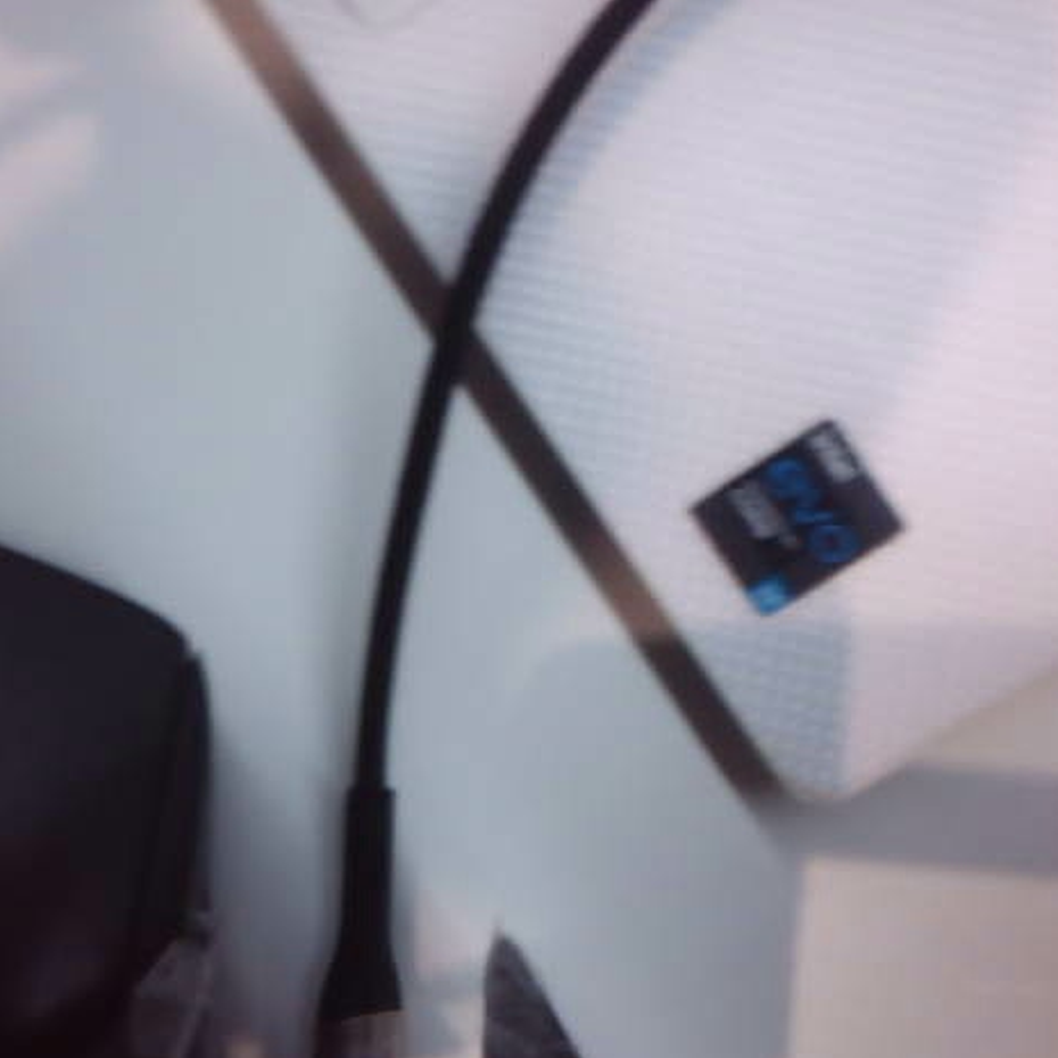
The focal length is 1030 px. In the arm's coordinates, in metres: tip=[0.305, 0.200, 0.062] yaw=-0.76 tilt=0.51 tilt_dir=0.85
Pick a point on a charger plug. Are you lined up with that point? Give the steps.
Charger plug: pixel (358, 968)
Spot straight below the gripper: (370, 873)
Error right in the picture ≈ -0.001 m
Error up in the picture ≈ -0.011 m
Picture right, in the arm's axes = (cos(yaw), sin(yaw)) = (cos(-0.76), sin(-0.76)) = (0.725, -0.689)
Picture up, in the arm's axes = (-sin(yaw), cos(yaw)) = (0.689, 0.725)
Move = error right × picture right + error up × picture up = -0.001 × (0.725, -0.689) + (-0.011) × (0.689, 0.725) = (-0.008, -0.007) m
New position = tip + move = (0.305, 0.200) + (-0.008, -0.007) = (0.297, 0.193) m
Length of the move = √((-0.008)² + (-0.007)²) = 0.011 m
Lined up (within 0.02 m)? 0.011 < 0.02, so yes
